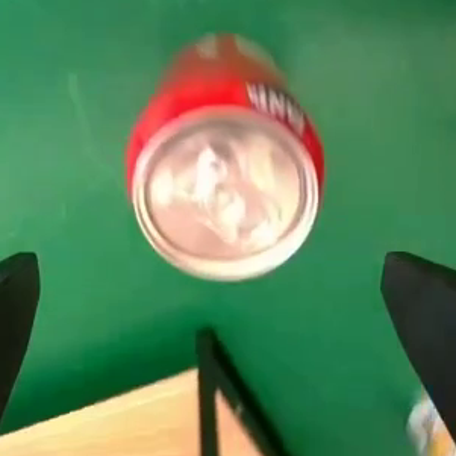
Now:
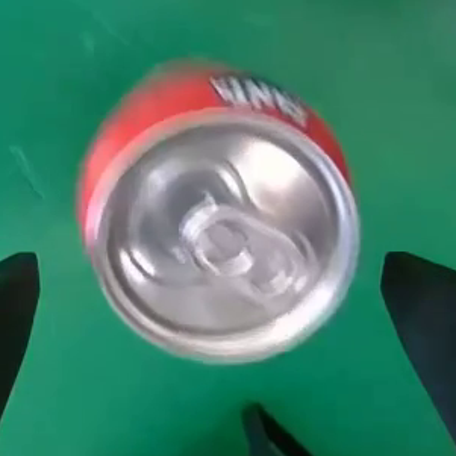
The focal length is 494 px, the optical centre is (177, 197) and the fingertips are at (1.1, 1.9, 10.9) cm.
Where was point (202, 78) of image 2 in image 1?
[239, 78]
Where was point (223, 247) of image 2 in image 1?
[220, 198]
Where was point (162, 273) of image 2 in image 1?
[176, 206]
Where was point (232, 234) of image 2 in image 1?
[228, 190]
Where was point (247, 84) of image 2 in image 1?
[270, 93]
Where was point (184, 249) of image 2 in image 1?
[195, 195]
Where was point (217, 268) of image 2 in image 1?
[213, 211]
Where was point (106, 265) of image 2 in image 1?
[141, 188]
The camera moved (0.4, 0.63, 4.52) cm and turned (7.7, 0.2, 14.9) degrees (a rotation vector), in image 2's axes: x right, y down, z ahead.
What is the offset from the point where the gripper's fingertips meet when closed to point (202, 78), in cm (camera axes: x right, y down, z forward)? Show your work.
In image 1: (239, 78)
Lens distortion: small
Corrected for the turn = (239, 78) rotated by (-7.7, -0.2, -14.9) degrees = (212, 134)
Parallax in y = 134 - 78 = 56 px
Pixels from centre = 134 - 197 = -63 px
Depth = (focal length · move down - pixels from centre · move ahead) / parallax = (494 · 0.63 - (-63) · 4.52) / 56 = (311.22 - (-284.76)) / 56 = 595.98 / 56 = 10.6 cm
Right of the camera = (x - centre x) · depth / focal length = (202 - 177) · 10.6 / 494 = 0.5 cm
Down from the camera = (y - centre y) · depth / focal length = (78 - 197) · 10.6 / 494 = -2.6 cm
From the fingertips = (right, down, depth) - fingertips = (0.5, -2.6, 10.6) - (1.1, 1.9, 10.9) = (-0.6, -4.5, -0.3) cm
If I closed now, would that point be between the fingertips? no
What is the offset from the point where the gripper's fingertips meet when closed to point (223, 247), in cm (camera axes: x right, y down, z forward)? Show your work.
In image 1: (220, 198)
Lens distortion: small
Corrected for the turn = (220, 198) rotated by (-7.7, -0.2, -14.9) degrees = (226, 253)
Parallax in y = 253 - 247 = 6 px, too small to triangulate
Depth by eye ≈ 10.5 cm
Right of the camera = (x - centre x) · depth / focal length = (223 - 177) · 10.5 / 494 = 1.0 cm
Down from the camera = (y - centre y) · depth / focal length = (247 - 197) · 10.5 / 494 = 1.1 cm
From the fingertips = (right, down, depth) - fingertips = (1.0, 1.1, 10.5) - (1.1, 1.9, 10.9) = (-0.1, -0.8, -0.4) cm
If I closed now, would that point be between the fingertips? yes
